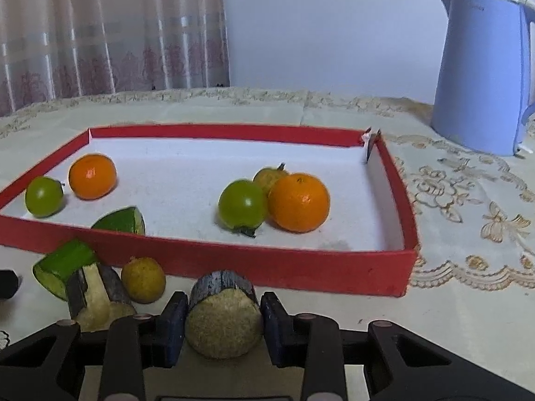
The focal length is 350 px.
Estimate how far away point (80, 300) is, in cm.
15.4
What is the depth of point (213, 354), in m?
0.125
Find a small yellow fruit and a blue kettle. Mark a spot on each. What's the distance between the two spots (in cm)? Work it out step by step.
Small yellow fruit: pixel (143, 280), depth ≈ 18.1 cm
Blue kettle: pixel (491, 72), depth ≈ 32.0 cm
Offset in the image plane ≈ 44.8 cm
Depth offset = 32.0 - 18.1 = 13.9 cm
Distance = √(offset in the image plane² + depth offset²) = √(44.8² + 13.9²) = 46.9 cm
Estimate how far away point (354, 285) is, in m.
0.181
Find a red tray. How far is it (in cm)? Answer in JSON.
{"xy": [273, 268], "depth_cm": 18.4}
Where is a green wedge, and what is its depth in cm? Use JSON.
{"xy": [120, 222], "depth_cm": 21.1}
